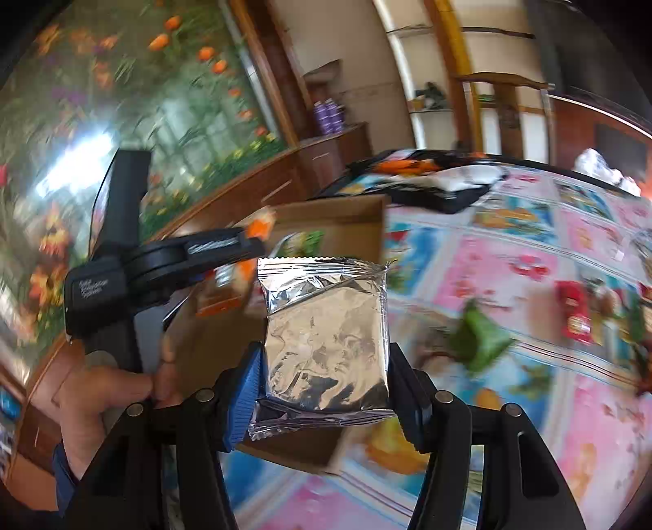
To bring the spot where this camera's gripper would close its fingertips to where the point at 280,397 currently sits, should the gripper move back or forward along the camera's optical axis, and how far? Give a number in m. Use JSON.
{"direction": "back", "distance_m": 0.035}

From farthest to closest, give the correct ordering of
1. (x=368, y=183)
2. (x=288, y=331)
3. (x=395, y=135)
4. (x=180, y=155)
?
(x=395, y=135) > (x=180, y=155) > (x=368, y=183) > (x=288, y=331)

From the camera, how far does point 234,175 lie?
106.0 centimetres

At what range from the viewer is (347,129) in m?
1.359

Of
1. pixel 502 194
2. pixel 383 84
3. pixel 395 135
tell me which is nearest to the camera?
pixel 502 194

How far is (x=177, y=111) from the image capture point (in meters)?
0.773

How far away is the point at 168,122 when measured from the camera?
2.481 feet

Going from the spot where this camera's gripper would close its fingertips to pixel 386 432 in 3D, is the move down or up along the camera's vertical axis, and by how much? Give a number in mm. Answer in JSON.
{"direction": "down", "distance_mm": 64}

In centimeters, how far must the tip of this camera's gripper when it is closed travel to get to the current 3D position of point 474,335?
10.3

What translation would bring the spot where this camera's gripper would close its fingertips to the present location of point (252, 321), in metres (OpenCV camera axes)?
(-0.072, 0.004, 0.119)

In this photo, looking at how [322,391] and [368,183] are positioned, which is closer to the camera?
[322,391]

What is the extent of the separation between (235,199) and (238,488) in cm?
109.9

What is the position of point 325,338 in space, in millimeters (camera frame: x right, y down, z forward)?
(1, 25, 106)

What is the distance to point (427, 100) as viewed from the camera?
1033mm

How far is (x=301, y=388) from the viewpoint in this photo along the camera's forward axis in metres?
0.096

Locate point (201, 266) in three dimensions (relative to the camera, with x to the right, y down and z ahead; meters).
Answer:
(-0.068, -0.008, 0.129)

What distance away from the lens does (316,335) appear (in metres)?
0.107

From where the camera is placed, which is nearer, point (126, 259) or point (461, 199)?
point (126, 259)

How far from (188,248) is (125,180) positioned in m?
0.062

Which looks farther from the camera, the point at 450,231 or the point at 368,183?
the point at 368,183

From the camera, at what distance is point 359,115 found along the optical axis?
1457mm

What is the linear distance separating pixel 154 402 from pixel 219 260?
99 millimetres

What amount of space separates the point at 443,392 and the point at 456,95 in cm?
149.2

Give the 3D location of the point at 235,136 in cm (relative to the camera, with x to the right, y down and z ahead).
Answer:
(-43.3, -72.8, 105.2)

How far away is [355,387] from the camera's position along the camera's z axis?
0.095 m

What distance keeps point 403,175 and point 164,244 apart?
437mm
